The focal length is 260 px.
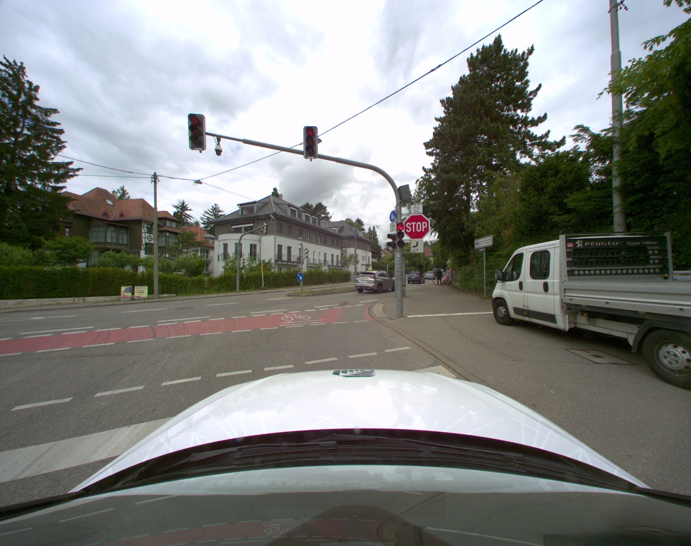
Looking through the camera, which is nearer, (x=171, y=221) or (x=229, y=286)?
(x=229, y=286)

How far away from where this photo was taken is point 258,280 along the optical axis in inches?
1085

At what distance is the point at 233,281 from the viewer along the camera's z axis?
25734 mm

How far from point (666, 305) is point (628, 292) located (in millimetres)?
491

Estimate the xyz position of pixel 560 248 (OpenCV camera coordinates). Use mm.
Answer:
(4139, -453, 5085)

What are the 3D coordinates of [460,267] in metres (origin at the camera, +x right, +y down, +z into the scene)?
(8.06, -0.32, 19.00)

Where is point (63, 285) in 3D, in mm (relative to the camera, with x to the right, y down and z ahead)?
(-20893, 1034, 18813)

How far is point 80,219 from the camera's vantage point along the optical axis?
126ft

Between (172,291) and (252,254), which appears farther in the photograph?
(252,254)

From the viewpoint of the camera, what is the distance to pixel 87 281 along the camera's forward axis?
19.5 metres

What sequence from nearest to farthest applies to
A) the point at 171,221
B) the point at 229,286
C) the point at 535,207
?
the point at 535,207 < the point at 229,286 < the point at 171,221

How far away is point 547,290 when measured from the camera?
18.0 feet

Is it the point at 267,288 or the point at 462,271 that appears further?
the point at 267,288

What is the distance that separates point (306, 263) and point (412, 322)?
3570 centimetres

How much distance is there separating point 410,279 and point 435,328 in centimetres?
2606

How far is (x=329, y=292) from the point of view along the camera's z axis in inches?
725

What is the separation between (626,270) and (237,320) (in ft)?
32.6

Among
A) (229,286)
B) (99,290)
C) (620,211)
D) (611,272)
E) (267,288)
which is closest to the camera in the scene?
(611,272)

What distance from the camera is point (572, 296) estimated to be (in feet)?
15.8

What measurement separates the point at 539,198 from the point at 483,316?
4573 mm

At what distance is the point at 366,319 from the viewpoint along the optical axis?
8.55 meters

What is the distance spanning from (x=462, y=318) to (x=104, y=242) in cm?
5081

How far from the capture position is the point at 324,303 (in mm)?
12994
